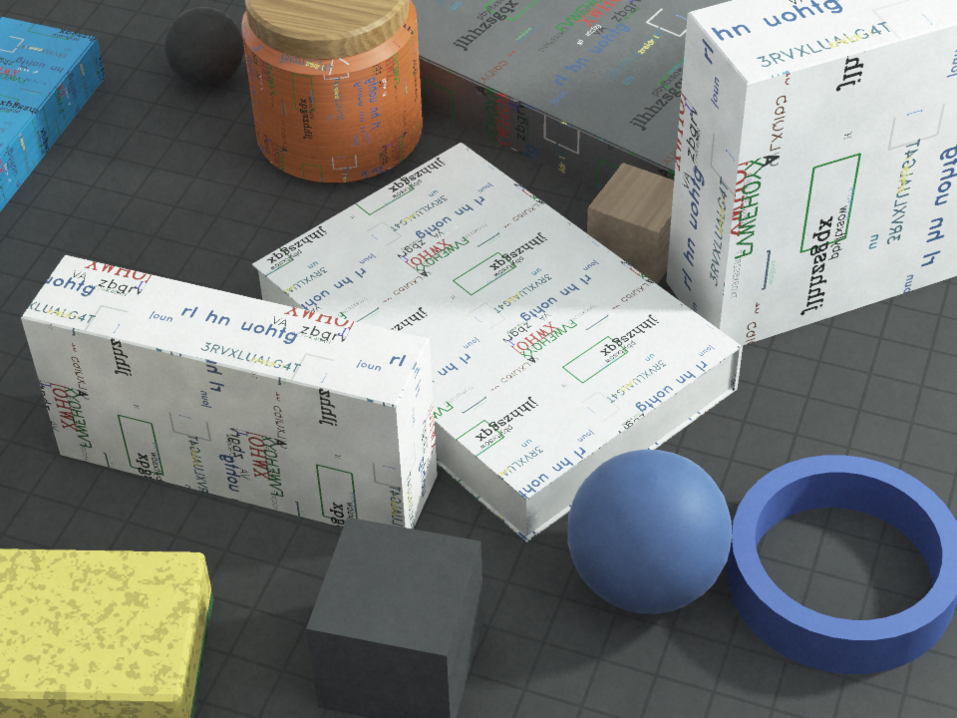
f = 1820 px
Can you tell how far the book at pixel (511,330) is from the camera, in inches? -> 32.4 inches
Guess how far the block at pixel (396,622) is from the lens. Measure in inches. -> 27.0 inches
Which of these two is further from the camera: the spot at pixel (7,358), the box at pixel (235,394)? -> the spot at pixel (7,358)
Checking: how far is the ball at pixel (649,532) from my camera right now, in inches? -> 27.8 inches
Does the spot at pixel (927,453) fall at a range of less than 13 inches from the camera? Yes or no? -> no
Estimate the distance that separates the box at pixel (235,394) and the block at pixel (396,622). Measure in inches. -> 4.8 inches
